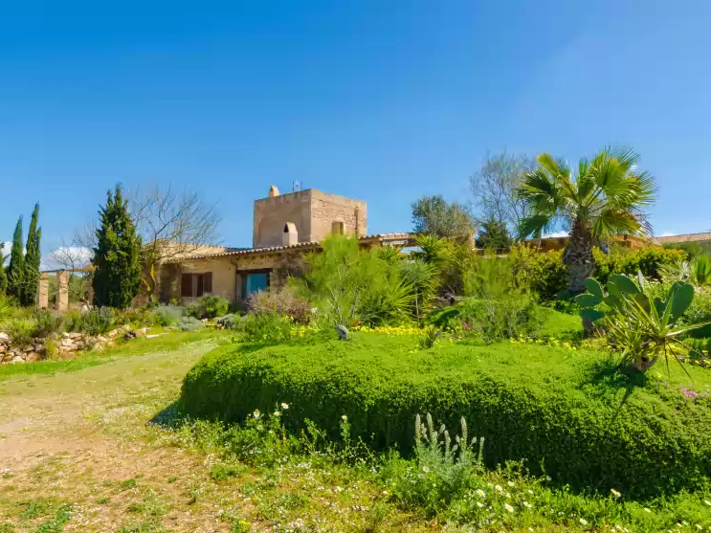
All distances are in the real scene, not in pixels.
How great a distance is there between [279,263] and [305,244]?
1.82 meters

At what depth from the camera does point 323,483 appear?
3936 millimetres

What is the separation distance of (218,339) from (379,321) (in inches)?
255

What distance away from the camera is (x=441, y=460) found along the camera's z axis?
11.9ft

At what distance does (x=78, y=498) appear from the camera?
3.98m

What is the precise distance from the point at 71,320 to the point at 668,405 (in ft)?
49.7

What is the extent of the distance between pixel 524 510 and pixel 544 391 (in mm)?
946

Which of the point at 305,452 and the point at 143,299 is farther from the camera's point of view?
the point at 143,299

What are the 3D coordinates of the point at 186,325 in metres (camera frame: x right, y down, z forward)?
(-5.95, 2.09, 16.20)

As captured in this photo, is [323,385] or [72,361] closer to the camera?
[323,385]

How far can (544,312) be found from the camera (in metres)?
8.74

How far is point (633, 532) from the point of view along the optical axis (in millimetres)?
2972

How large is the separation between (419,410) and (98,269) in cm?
1676

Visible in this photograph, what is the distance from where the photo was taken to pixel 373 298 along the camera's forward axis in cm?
856

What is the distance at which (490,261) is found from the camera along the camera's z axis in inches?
351

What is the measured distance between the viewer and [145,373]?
387 inches

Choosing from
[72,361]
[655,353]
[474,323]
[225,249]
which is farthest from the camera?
[225,249]

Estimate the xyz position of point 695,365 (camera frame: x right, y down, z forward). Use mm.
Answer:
(3743, 1087, 5102)

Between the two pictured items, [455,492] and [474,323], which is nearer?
[455,492]

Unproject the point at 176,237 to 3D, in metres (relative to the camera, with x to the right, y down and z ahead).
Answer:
(-9.00, -1.44, 23.21)

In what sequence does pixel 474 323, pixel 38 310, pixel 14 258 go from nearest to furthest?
1. pixel 474 323
2. pixel 38 310
3. pixel 14 258

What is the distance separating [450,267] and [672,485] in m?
10.7

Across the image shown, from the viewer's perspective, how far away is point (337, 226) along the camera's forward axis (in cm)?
1989
